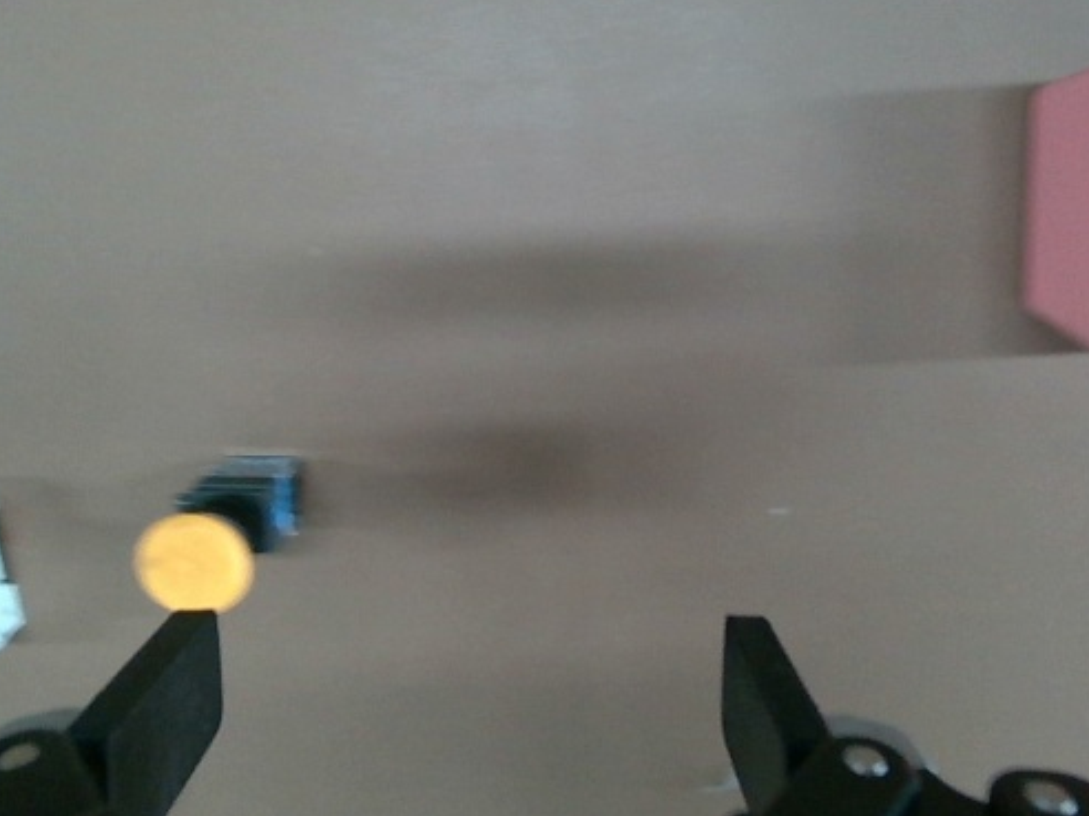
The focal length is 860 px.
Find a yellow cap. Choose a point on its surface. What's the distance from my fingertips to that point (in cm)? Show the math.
Where the fingertips would meet: pixel (480, 637), depth ≈ 16.4 cm
Yellow cap: pixel (193, 565), depth ≈ 30.3 cm
Forward = object depth - fingertip depth = 30.3 - 16.4 = 13.9 cm
Right of the fingertips ≈ -11.1 cm
Down from the fingertips ≈ 2.5 cm
Total distance = √(forward² + right² + down²) = √(13.9² + (-11.1)² + 2.5²) = 18.0 cm
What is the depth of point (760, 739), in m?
0.12
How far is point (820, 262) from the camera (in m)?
0.36
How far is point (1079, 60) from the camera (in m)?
0.34
